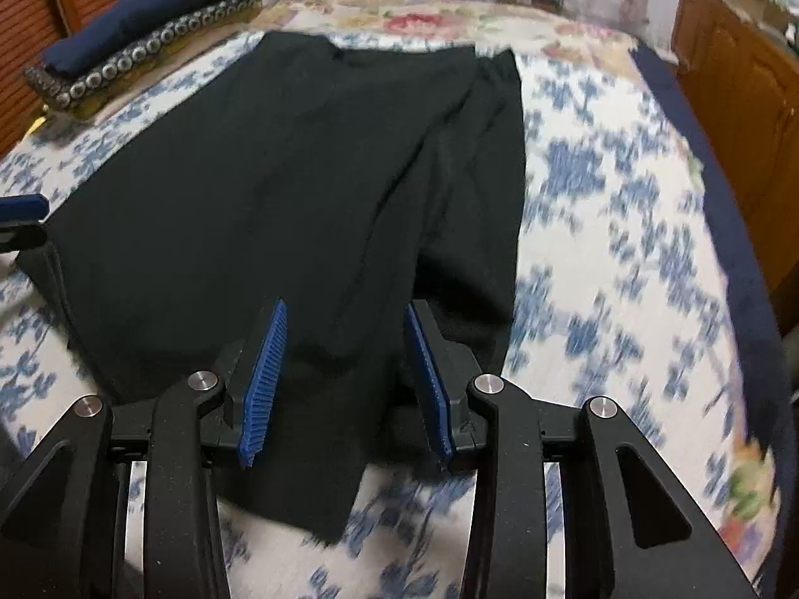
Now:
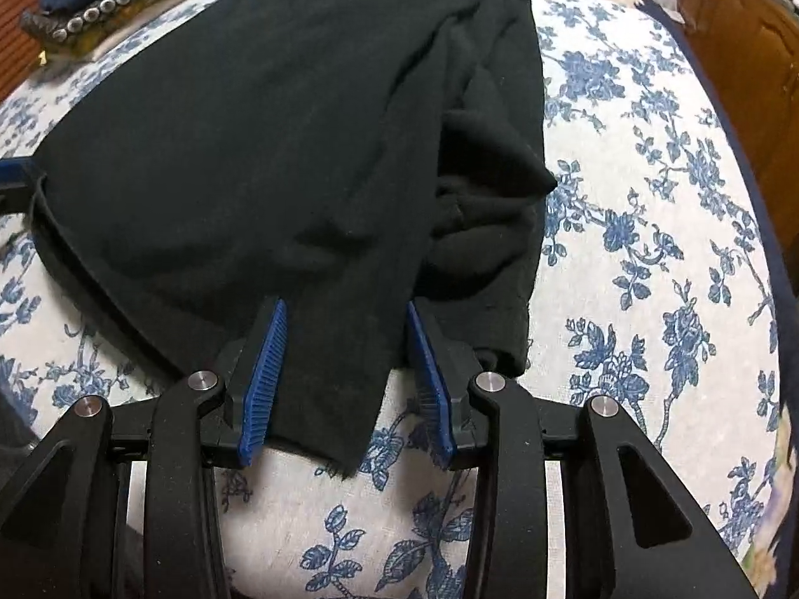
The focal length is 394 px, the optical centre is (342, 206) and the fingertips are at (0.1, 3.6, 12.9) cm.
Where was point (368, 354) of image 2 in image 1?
[347, 453]
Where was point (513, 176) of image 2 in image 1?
[481, 307]
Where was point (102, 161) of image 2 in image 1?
[109, 250]
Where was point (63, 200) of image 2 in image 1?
[74, 288]
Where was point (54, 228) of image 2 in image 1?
[66, 314]
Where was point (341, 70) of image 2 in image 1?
[332, 182]
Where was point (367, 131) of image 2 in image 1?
[352, 252]
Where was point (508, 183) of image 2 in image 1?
[476, 311]
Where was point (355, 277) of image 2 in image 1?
[337, 389]
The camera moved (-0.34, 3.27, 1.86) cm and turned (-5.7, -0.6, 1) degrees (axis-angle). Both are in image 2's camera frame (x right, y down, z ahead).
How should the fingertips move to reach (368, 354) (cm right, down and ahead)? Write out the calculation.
Same point in image 1: (347, 453)
Lens distortion: too large to triangulate
Estimated depth ≈ 11.2 cm
Right of the camera ≈ 0.8 cm
Down from the camera ≈ 4.4 cm
From the fingertips = (right, down, depth) - fingertips = (0.8, 4.4, 11.2) - (0.1, 3.6, 12.9) = (0.7, 0.8, -1.7) cm
Between the fingers? yes
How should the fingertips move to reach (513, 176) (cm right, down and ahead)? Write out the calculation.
Same point in image 1: (481, 307)
Lens distortion: too large to triangulate
Estimated depth ≈ 13.1 cm
Right of the camera ≈ 6.1 cm
Down from the camera ≈ -1.1 cm
From the fingertips = (right, down, depth) - fingertips = (6.1, -1.1, 13.1) - (0.1, 3.6, 12.9) = (6.0, -4.7, 0.2) cm
Between the fingers? no
